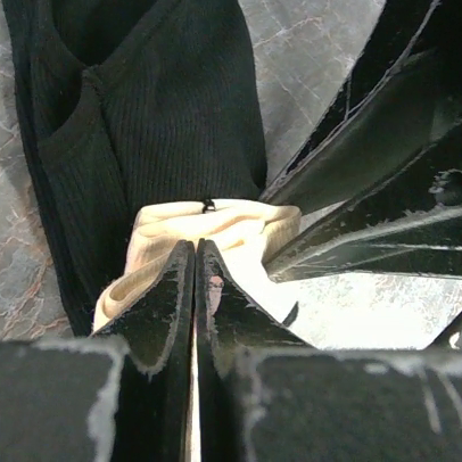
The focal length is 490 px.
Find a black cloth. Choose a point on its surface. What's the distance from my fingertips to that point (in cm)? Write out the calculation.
Where the fingertips would meet: pixel (195, 252), depth ≈ 14.9 cm
Black cloth: pixel (139, 115), depth ≈ 16.0 cm
Forward = object depth - fingertip depth = 16.0 - 14.9 = 1.1 cm
Right of the fingertips ≈ -1.9 cm
Down from the fingertips ≈ -4.3 cm
Total distance = √(forward² + right² + down²) = √(1.1² + (-1.9)² + (-4.3)²) = 4.8 cm
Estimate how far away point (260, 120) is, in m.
0.189
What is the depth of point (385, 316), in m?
0.217
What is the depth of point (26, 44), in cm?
15.2
